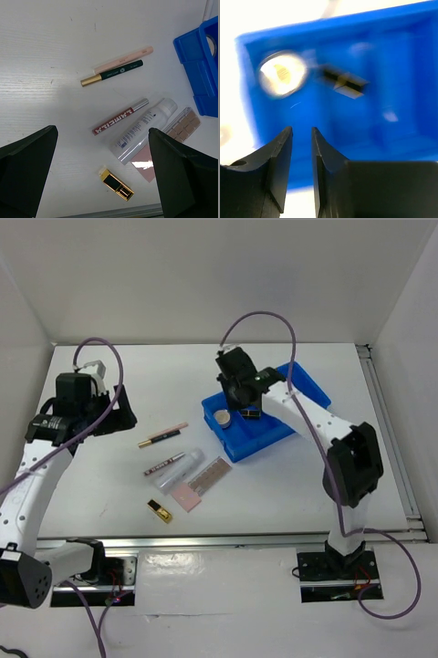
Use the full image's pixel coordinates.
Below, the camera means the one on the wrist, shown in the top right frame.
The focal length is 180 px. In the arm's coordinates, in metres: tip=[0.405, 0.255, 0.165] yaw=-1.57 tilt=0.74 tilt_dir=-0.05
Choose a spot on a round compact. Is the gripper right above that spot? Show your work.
Round compact: pixel (282, 75)
Spot straight below the gripper: (300, 107)
Gap right in the image: about -0.026 m
Gap up in the image: about 0.050 m
Image right, in the arm's axes = (cos(yaw), sin(yaw)) = (cos(-1.57), sin(-1.57)) = (0.001, -1.000)
Image up, in the arm's axes = (-sin(yaw), cos(yaw)) = (1.000, 0.001)
Move = gap right * image right + gap up * image up = -0.026 * (0.001, -1.000) + 0.050 * (1.000, 0.001) = (0.050, 0.026) m
New position = tip + move = (0.405, 0.255) + (0.050, 0.026) = (0.455, 0.281) m
Distance to move = sqrt(0.050^2 + 0.026^2) = 0.056 m
Lined up (within 0.02 m)? 0.056 >= 0.02, so no
